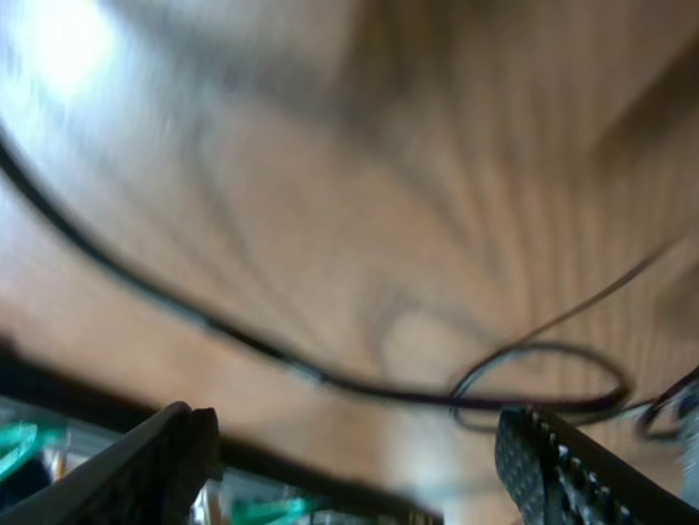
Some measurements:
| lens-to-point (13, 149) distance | 11.8cm |
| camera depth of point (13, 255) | 15.3cm |
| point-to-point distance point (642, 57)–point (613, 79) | 0.7cm |
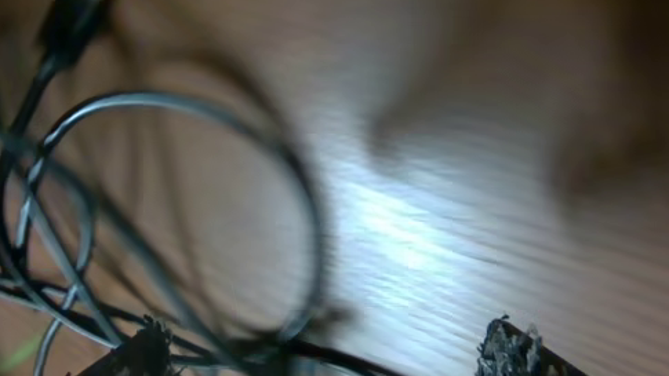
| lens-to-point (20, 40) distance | 17.6cm |
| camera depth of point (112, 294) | 22.2cm |
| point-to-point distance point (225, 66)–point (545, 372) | 12.0cm |
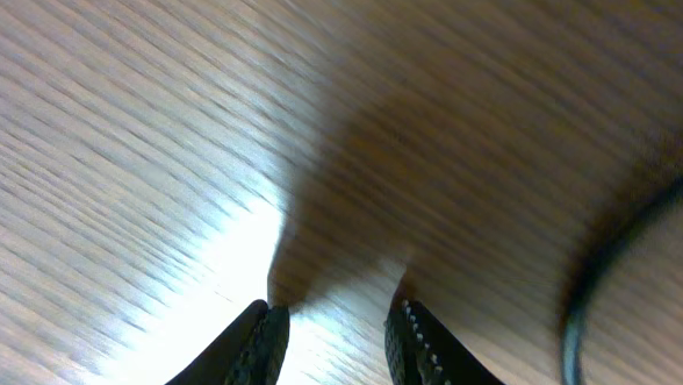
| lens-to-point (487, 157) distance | 8.0cm |
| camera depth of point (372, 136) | 8.1cm |
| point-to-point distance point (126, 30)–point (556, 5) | 8.5cm |
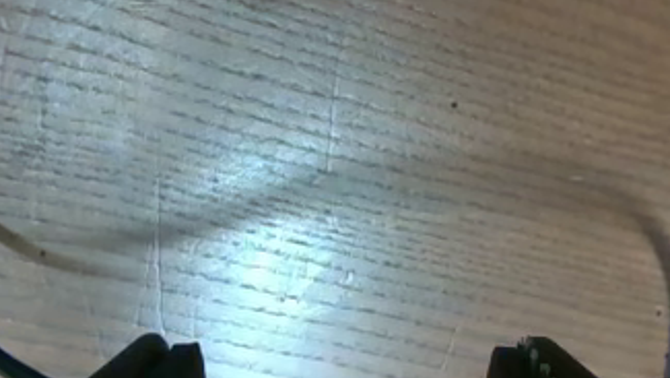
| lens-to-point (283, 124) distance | 15.5cm |
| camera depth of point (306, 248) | 17.7cm |
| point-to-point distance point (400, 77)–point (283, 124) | 2.9cm |
